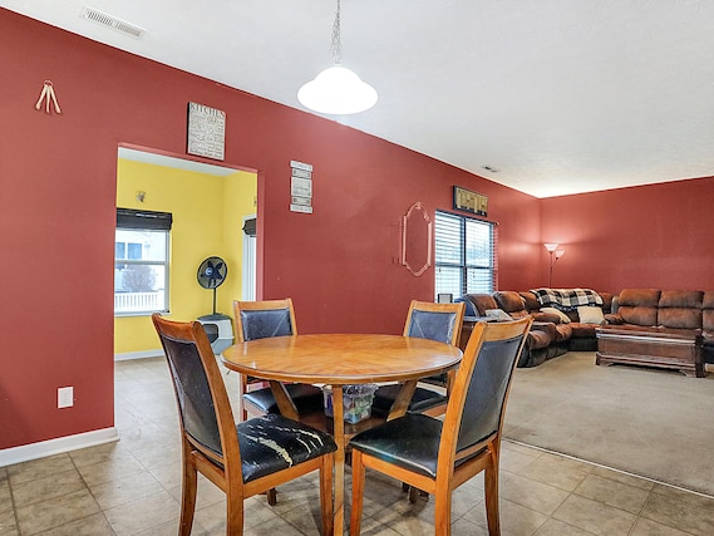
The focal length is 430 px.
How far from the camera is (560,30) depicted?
8.34 feet

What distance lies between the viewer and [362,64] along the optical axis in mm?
2984

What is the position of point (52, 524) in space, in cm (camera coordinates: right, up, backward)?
(-128, -108, -182)

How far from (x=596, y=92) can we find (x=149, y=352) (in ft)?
18.6

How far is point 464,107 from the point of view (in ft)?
12.3

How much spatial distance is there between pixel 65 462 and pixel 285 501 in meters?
1.37

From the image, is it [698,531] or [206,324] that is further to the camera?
[206,324]

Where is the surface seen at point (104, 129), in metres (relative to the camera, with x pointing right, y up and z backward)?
(-1.62, 0.89, -2.77)

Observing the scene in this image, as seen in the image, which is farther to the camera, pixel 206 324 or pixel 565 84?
pixel 206 324

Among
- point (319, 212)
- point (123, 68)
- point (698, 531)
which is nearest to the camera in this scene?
point (698, 531)

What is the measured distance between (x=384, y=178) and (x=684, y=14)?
281cm

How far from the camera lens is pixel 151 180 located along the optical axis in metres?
5.64

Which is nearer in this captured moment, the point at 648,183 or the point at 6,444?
the point at 6,444

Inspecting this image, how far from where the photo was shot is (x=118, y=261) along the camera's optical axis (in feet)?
17.8

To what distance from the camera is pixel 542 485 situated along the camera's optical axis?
2156 millimetres

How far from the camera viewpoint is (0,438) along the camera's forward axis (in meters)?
2.40

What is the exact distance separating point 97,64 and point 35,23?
0.34 meters

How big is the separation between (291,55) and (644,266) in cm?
629

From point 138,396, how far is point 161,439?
1.19 metres

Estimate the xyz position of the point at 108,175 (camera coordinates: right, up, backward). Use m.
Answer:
(-1.60, 0.60, -2.79)

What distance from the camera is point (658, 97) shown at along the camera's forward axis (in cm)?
343

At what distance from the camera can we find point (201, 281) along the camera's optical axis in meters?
6.00

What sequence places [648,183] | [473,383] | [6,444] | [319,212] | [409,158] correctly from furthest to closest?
[648,183] > [409,158] > [319,212] > [6,444] > [473,383]
